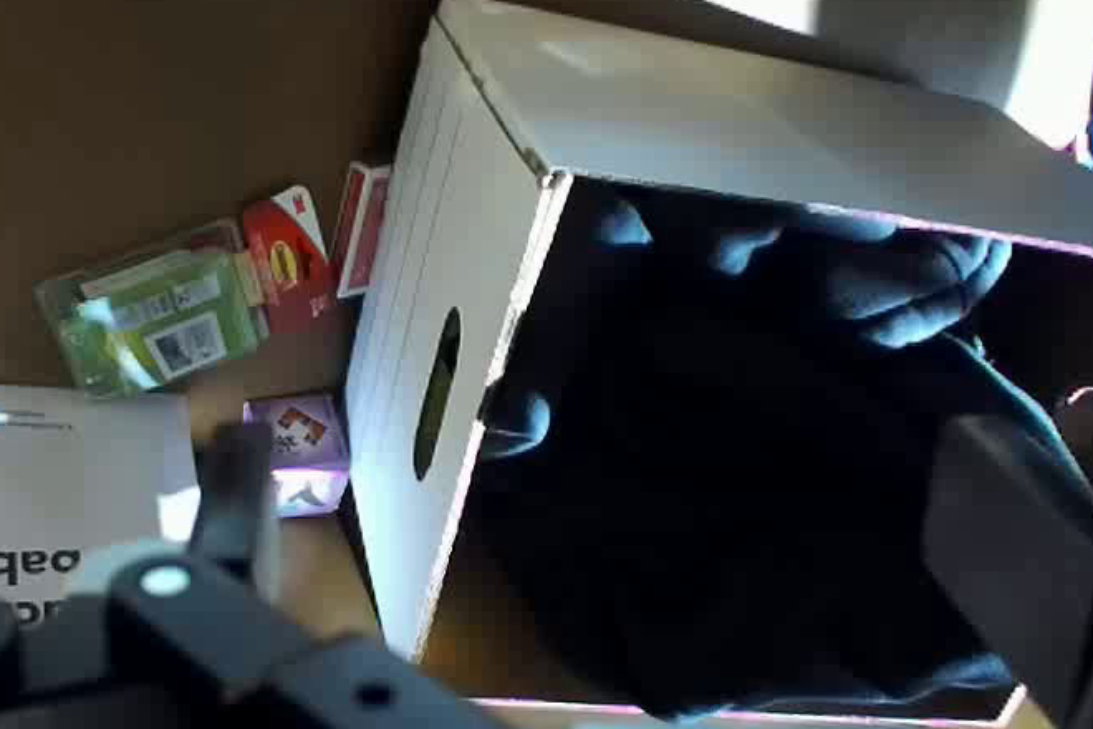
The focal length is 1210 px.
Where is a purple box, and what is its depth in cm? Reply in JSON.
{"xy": [305, 423], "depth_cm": 83.5}
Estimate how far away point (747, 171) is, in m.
0.567
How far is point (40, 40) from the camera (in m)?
0.672
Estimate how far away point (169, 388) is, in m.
0.800
